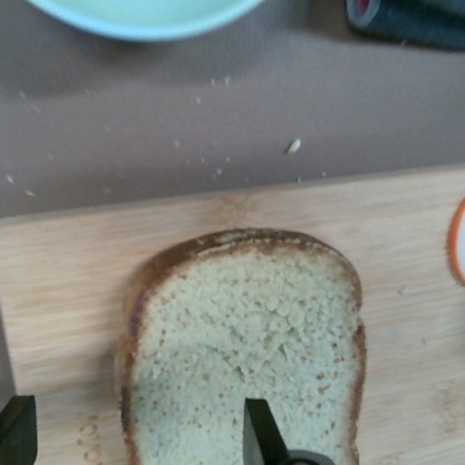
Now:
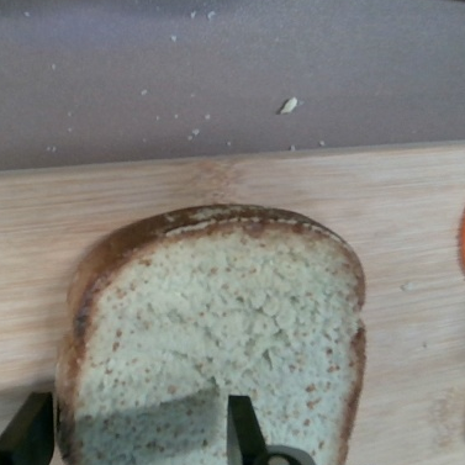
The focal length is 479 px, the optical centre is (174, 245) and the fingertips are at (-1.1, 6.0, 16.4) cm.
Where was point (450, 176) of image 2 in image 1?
[435, 197]
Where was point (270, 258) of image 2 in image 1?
[281, 270]
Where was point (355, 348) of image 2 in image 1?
[357, 342]
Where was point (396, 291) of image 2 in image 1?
[394, 295]
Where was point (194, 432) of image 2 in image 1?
[225, 412]
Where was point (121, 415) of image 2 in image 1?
[166, 397]
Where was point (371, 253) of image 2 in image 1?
[370, 263]
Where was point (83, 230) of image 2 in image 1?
[133, 252]
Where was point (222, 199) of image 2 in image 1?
[241, 224]
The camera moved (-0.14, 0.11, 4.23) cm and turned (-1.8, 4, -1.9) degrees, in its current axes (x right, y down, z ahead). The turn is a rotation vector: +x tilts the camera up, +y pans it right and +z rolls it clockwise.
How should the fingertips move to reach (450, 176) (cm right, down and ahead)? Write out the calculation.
Match in image 1: (435, 197)
Lens distortion: small
Corrected for the turn = (435, 197) rotated by (1.8, -4, 1.9) degrees = (396, 192)
Disparity in x = 396 − 450 = -54 px
Pixels from centre = 396 − 174 = 222 px
Depth = (focal length × move right − pixels from centre × move ahead) / disparity = (479 × (-0.14) − 222 × 4.23) / (-54) = (-67.06 − 939.06) / (-54) = -1006.12 / (-54) = 18.6 cm
Right of the camera = (x − centre x) × depth / focal length = (450 − 174) × 18.6 / 479 = 10.7 cm
Down from the camera = (y − centre y) × depth / focal length = (176 − 245) × 18.6 / 479 = -2.7 cm
Offset = (right, down, depth) − fingertips = (10.7, -2.7, 18.6) − (-1.1, 6.0, 16.4) = (11.8, -8.7, 2.2) cm
Between the fingers? no
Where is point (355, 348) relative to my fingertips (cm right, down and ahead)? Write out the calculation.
Match in image 1: (357, 342)
Lens distortion: small
Corrected for the turn = (357, 342) rotated by (1.8, -4, 1.9) degrees = (316, 330)
Disparity in x = 316 − 355 = -39 px
Pixels from centre = 316 − 174 = 142 px
Depth = (focal length × move right − pixels from centre × move ahead) / disparity = (479 × (-0.14) − 142 × 4.23) / (-39) = (-67.06 − 600.66) / (-39) = -667.72 / (-39) = 17.1 cm
Right of the camera = (x − centre x) × depth / focal length = (355 − 174) × 17.1 / 479 = 6.5 cm
Down from the camera = (y − centre y) × depth / focal length = (348 − 245) × 17.1 / 479 = 3.7 cm
Offset = (right, down, depth) − fingertips = (6.5, 3.7, 17.1) − (-1.1, 6.0, 16.4) = (7.6, -2.3, 0.7) cm
Between the fingers? no
